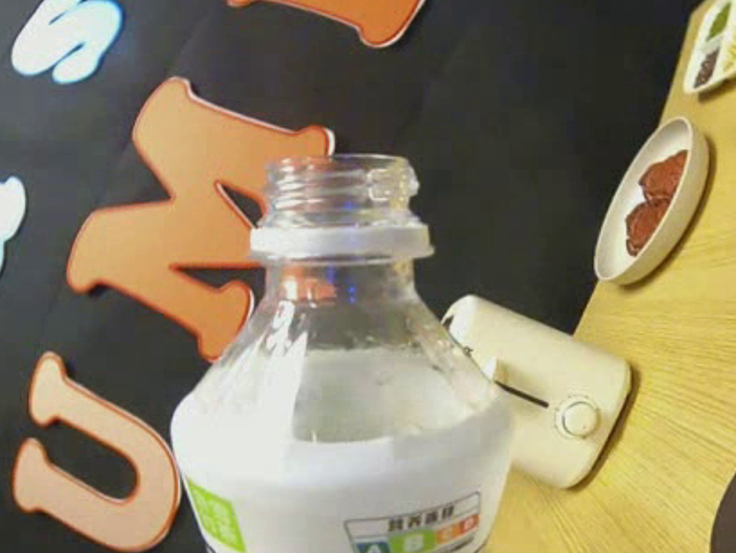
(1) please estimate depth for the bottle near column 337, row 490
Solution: Approx. 3.0 inches.
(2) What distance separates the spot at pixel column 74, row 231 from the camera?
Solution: Approx. 31.0 inches.
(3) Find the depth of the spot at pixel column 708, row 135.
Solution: Approx. 21.1 inches.
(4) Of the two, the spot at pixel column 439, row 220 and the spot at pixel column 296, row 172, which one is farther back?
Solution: The spot at pixel column 439, row 220.
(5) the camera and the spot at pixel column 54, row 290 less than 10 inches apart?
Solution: No.
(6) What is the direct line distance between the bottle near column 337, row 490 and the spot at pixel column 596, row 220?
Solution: Approx. 27.6 inches.
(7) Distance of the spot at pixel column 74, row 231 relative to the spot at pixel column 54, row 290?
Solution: Approx. 4.1 inches.
